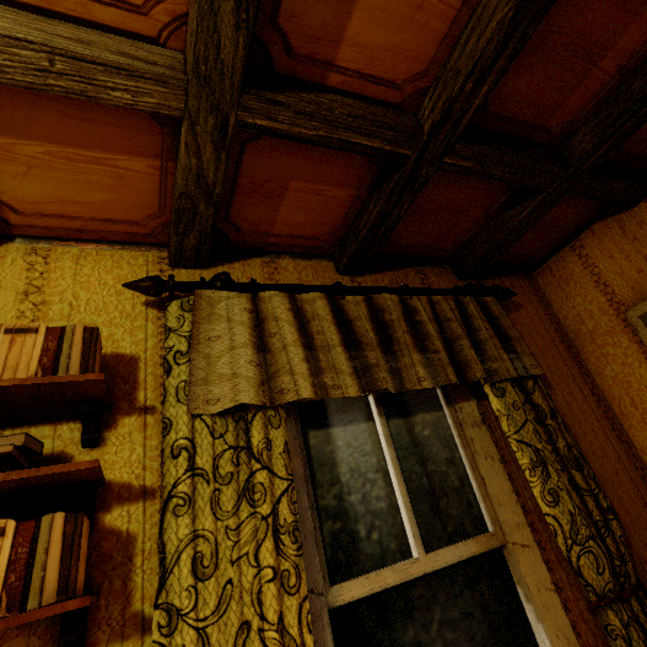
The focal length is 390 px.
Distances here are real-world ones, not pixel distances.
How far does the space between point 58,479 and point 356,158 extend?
149 centimetres

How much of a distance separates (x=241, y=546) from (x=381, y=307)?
3.57 feet

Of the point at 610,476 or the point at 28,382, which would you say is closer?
the point at 28,382

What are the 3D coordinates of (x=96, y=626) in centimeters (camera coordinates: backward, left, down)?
(-116, 62, 82)

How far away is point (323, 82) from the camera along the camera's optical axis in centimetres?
130

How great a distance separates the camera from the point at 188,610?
1.10 meters

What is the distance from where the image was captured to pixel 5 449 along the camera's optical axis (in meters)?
1.07

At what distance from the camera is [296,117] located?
1271 millimetres

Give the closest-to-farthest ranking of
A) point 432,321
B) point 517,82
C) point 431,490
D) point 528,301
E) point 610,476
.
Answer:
point 517,82, point 431,490, point 432,321, point 610,476, point 528,301

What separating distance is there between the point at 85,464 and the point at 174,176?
1.04 metres

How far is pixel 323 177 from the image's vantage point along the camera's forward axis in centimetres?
167

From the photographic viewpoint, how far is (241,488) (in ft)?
4.29

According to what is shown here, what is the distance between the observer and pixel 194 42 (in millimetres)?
1009

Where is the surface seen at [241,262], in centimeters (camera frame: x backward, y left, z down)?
(-195, 41, -31)

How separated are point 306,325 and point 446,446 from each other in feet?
3.00

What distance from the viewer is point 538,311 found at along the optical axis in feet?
8.60

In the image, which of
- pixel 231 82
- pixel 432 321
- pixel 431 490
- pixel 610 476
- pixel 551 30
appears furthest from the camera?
pixel 610 476

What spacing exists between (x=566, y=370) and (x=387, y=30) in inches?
85.4

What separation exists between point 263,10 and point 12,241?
4.34 feet

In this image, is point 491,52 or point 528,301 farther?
point 528,301

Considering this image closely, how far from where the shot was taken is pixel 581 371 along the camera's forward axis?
8.05ft

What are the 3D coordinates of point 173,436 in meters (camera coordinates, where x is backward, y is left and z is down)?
(-1.31, 0.48, 0.36)

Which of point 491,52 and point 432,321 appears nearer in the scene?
point 491,52
